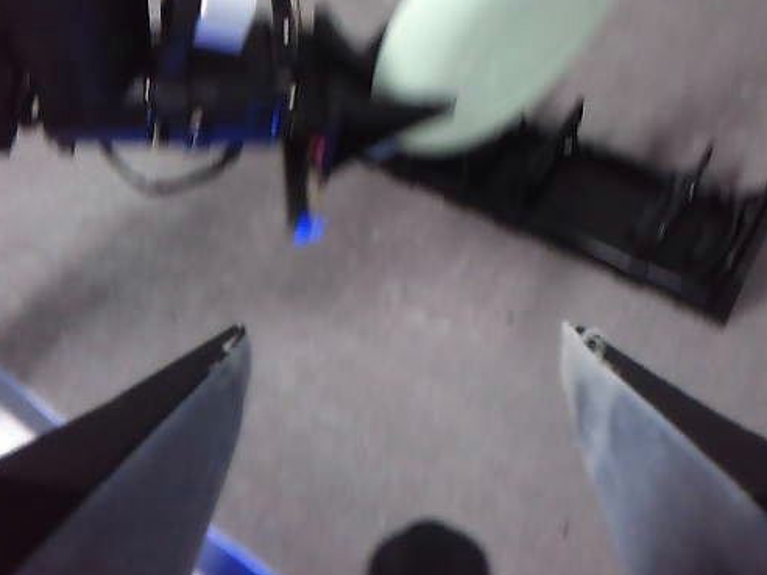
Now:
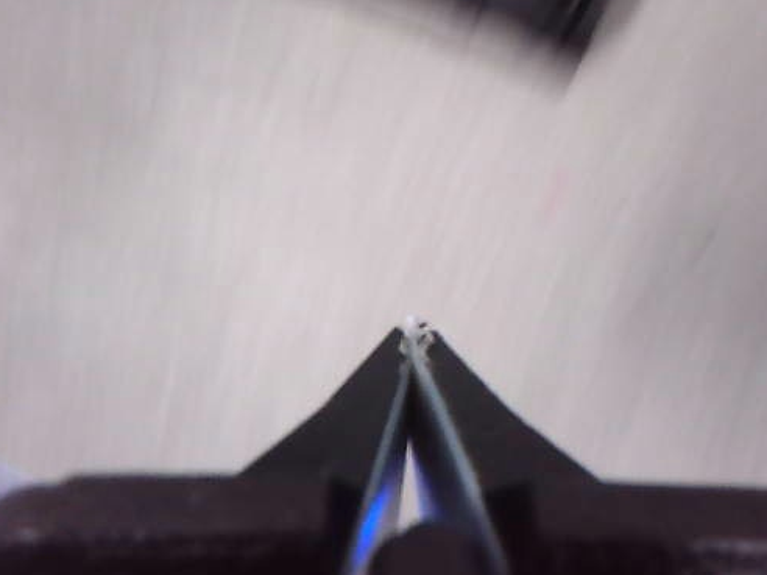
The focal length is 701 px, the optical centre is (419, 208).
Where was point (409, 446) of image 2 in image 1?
on the gripper
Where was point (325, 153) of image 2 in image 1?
[521, 357]
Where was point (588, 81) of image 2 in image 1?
[741, 331]
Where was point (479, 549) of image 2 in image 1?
on the gripper
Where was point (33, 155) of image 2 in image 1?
[317, 329]
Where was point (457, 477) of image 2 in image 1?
on the gripper
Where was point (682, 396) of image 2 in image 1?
out of view
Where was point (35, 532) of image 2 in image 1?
on the gripper
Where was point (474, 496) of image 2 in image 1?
on the gripper
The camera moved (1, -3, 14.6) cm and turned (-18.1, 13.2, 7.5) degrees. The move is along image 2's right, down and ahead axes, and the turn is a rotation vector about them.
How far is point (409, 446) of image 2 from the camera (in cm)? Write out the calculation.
Match in image 1: it moves with the camera, so can't triangulate
Estimated depth ≈ 12.5 cm
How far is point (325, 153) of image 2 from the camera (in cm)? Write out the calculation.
Match in image 1: (521, 357)
Lens distortion: small
With the camera's turn undone = (521, 357) rotated by (18.1, -13.2, -7.5) degrees = (361, 129)
Parallax in x = 361 − 325 = 36 px
Pixels from centre = 361 − 419 = -58 px
Depth = (focal length × move right − pixels from centre × move ahead) / parallax = (701 × 1 − (-58) × 14.6) / 36 = (701 − (-846.8)) / 36 = 1547.8 / 36 = 43.0 cm
